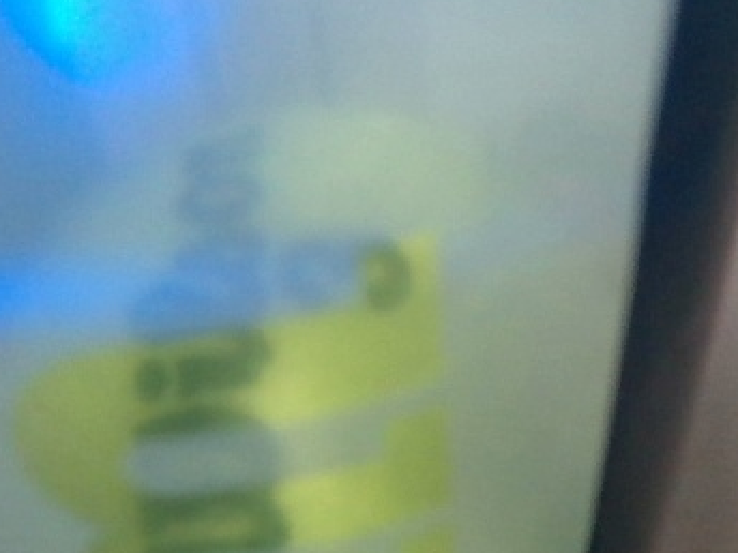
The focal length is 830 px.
Estimate the distance from the camera to the spot at pixel 344,187. I need it in millimetres. Use a full sentence.
Measured from the camera, the spot at pixel 344,187 is 196 mm away.

If I drew a straight line from the translucent can at 275,365 to the spot at pixel 144,140, how long would it be in millimetres? Use a full sentence.
The direct distance between the translucent can at 275,365 and the spot at pixel 144,140 works out to 69 mm.

Identify the one closer to the camera: the spot at pixel 74,76 or the spot at pixel 252,348. Use a full sentence.
Of the spot at pixel 74,76 and the spot at pixel 252,348, nearest the camera position is the spot at pixel 252,348.

dist the spot at pixel 252,348 to the spot at pixel 74,76 in millimetres? Use a full sentence.
The distance of the spot at pixel 252,348 from the spot at pixel 74,76 is about 87 mm.

Work out how far the translucent can at 275,365 is from the camera's viewpoint. I need it in millimetres. Use a full sentence.
Seen from the camera, the translucent can at 275,365 lies at a depth of 172 mm.

Please tell me the depth of the spot at pixel 112,198 as seen from the camera. I need it in millimetres. Use a full sentence.
In camera coordinates, the spot at pixel 112,198 has a depth of 199 mm.

